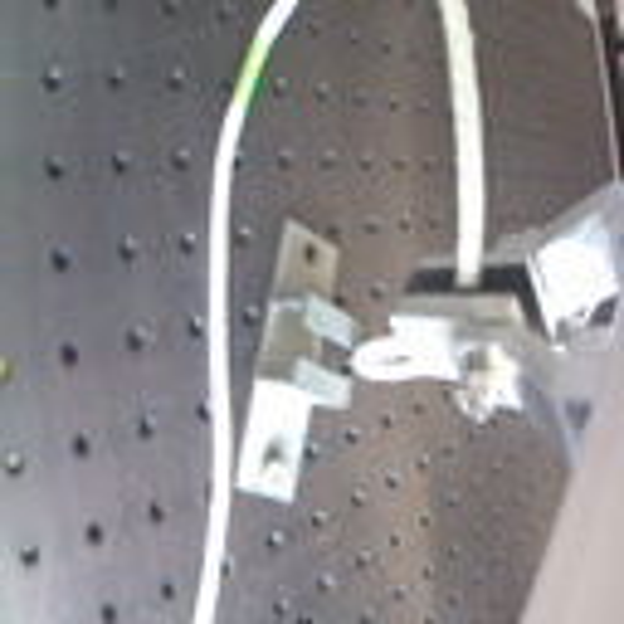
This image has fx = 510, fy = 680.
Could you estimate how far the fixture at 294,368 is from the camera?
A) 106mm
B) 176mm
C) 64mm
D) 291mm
B) 176mm

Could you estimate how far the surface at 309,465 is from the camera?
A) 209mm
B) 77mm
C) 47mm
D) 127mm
A) 209mm

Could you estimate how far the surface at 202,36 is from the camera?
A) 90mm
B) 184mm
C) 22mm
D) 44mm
B) 184mm

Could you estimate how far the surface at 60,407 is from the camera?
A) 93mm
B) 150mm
B) 150mm

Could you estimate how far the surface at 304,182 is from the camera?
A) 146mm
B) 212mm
B) 212mm

